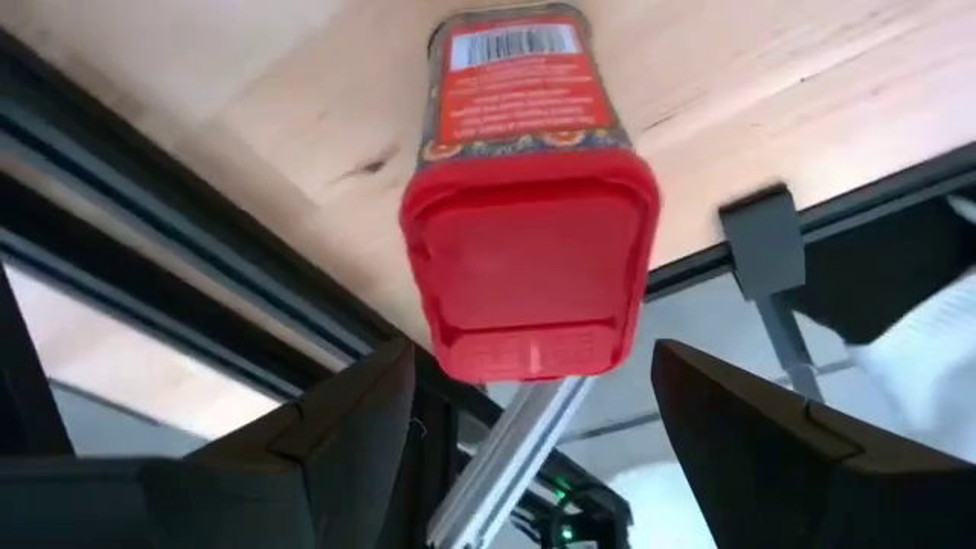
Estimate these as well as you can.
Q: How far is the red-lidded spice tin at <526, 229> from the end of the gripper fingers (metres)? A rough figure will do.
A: 0.03
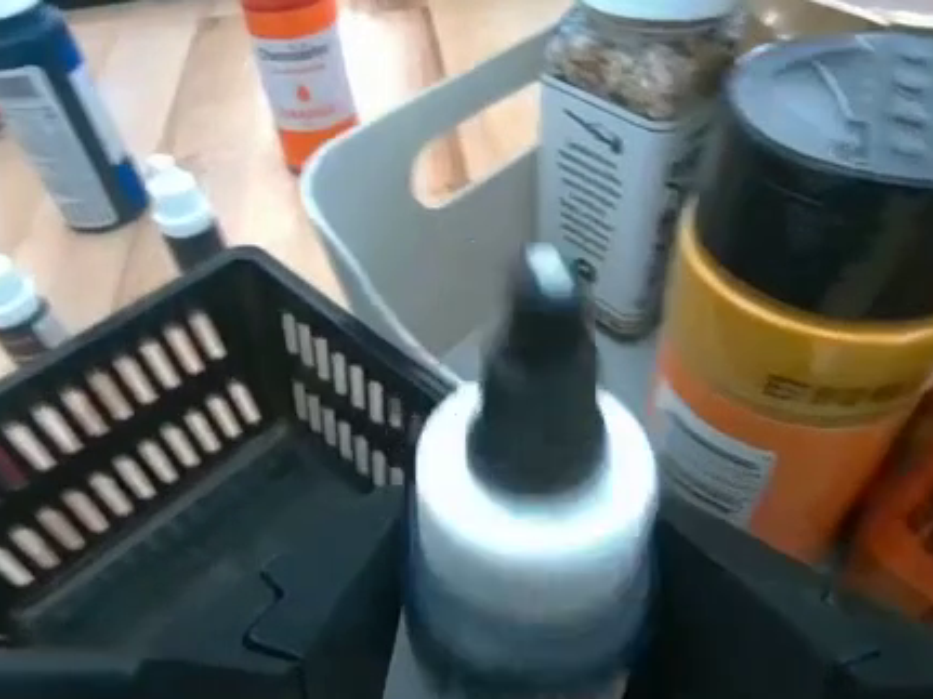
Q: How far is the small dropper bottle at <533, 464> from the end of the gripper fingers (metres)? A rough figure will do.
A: 0.03
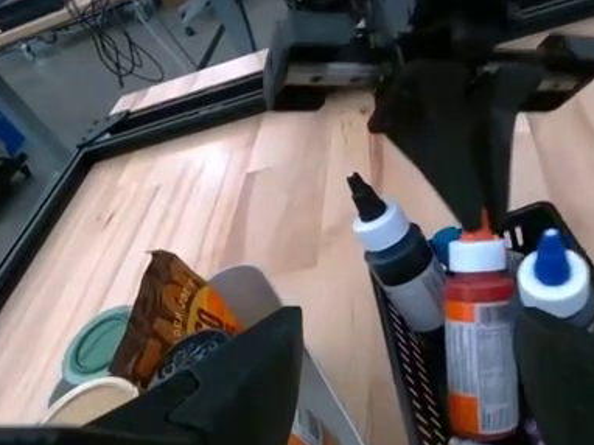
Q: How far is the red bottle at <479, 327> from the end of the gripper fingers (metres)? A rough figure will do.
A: 0.13
